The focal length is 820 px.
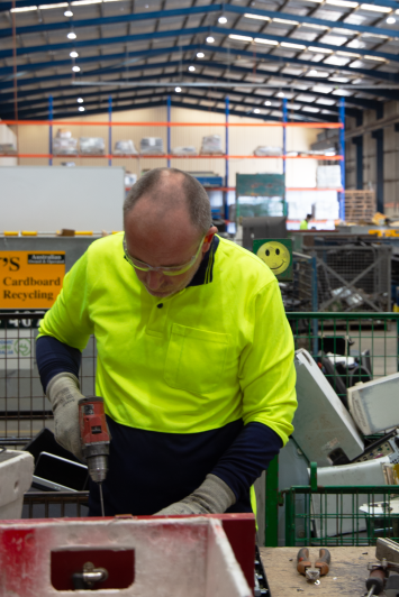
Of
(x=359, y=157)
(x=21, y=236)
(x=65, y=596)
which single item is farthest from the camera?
(x=359, y=157)

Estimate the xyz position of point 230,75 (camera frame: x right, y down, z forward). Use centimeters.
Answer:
(127, -912, 3298)

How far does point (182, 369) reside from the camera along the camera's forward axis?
2.24 m

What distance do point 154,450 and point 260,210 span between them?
55.6 ft

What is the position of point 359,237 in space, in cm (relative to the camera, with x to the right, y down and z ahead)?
(299, -114, 1528)

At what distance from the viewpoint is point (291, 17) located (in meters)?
23.0

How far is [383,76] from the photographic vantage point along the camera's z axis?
2928cm

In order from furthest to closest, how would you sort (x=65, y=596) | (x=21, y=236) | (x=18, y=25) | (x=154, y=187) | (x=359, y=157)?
1. (x=359, y=157)
2. (x=18, y=25)
3. (x=21, y=236)
4. (x=154, y=187)
5. (x=65, y=596)

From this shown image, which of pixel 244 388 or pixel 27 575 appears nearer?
pixel 27 575

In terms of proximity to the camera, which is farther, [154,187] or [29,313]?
[29,313]

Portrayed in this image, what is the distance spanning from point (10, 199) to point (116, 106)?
92.0 ft

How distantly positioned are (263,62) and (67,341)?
28667mm

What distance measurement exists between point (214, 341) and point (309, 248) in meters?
11.0

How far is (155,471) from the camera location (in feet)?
7.57

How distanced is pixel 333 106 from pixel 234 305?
34885 mm

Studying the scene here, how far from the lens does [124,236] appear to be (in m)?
2.22

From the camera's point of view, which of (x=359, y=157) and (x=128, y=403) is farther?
(x=359, y=157)

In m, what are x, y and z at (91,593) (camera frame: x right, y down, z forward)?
(-0.18, 0.51, 1.51)

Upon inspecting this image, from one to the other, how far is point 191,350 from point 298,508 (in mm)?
2288

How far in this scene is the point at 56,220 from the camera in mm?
8901

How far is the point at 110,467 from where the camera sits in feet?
7.79

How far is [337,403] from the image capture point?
4401mm

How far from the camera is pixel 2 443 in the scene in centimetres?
534
